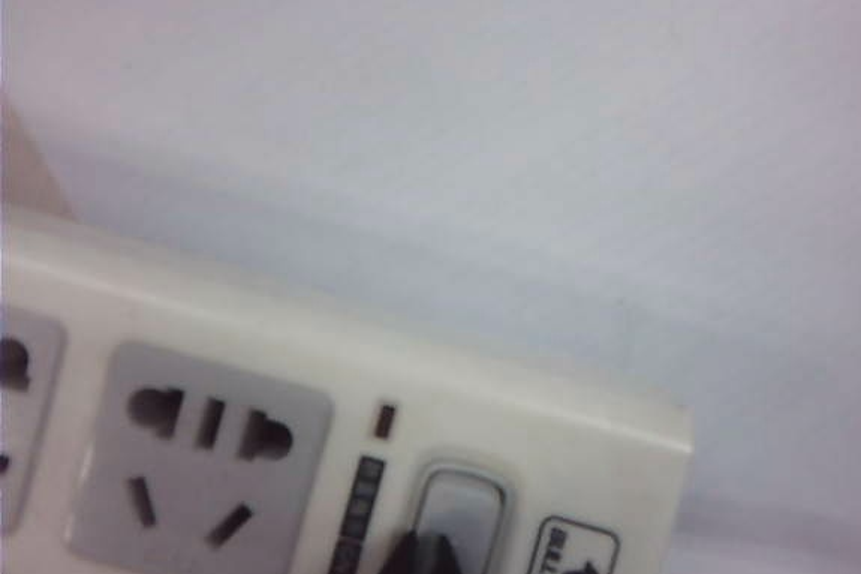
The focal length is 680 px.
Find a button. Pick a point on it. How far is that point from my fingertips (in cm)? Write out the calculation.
Where the fingertips would meet: at (425, 547), depth ≈ 9.5 cm
Button: at (455, 516), depth ≈ 10.3 cm
Forward = object depth − fingertip depth = 10.3 − 9.5 = 0.8 cm
Right of the fingertips ≈ 0.4 cm
Down from the fingertips ≈ -0.1 cm
Total distance = √(forward² + right² + down²) = √(0.8² + 0.4² + (-0.1)²) = 0.9 cm
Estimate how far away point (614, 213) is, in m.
0.139
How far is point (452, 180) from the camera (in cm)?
13.8
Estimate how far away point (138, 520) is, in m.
0.100
